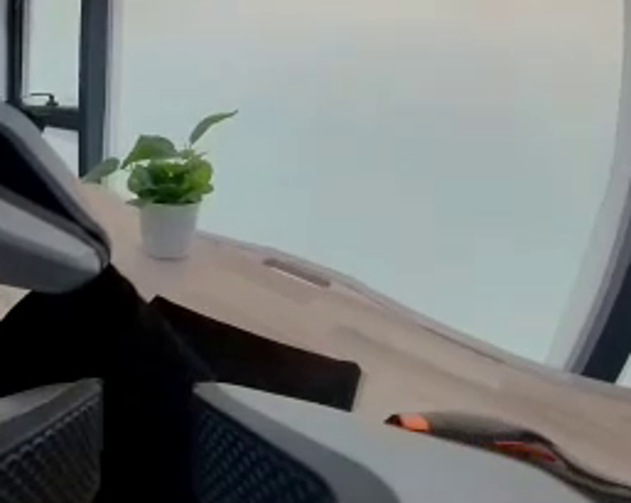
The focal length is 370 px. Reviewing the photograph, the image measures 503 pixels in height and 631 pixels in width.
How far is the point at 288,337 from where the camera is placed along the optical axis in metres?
0.442

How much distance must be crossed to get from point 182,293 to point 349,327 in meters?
0.219

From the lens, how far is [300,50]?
0.872 meters

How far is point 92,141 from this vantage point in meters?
1.216

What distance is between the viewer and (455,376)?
17.10 inches

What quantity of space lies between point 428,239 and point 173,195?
1.934 feet

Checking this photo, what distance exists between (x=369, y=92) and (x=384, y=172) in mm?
185

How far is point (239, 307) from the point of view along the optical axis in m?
0.475

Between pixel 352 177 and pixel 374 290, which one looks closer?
pixel 374 290

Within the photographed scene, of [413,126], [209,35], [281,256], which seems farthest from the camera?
[209,35]

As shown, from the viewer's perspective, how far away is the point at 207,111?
3.412ft

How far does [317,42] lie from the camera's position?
33.42 inches

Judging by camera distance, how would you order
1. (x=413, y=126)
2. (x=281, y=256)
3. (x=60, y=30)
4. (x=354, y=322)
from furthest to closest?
(x=60, y=30) > (x=413, y=126) > (x=281, y=256) > (x=354, y=322)

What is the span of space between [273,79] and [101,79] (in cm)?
76.2

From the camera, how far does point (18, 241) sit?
0.093m

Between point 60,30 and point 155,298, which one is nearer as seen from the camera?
point 155,298

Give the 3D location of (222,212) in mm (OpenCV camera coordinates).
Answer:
(-278, -119, 1117)

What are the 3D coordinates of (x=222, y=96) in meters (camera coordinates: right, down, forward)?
(-0.247, -0.450, 1.004)

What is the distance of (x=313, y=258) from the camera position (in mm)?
1023

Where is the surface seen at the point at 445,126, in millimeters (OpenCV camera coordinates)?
(283, -251, 799)

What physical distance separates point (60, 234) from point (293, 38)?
923 mm

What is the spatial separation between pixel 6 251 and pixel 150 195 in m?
0.442

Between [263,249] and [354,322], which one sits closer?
[354,322]
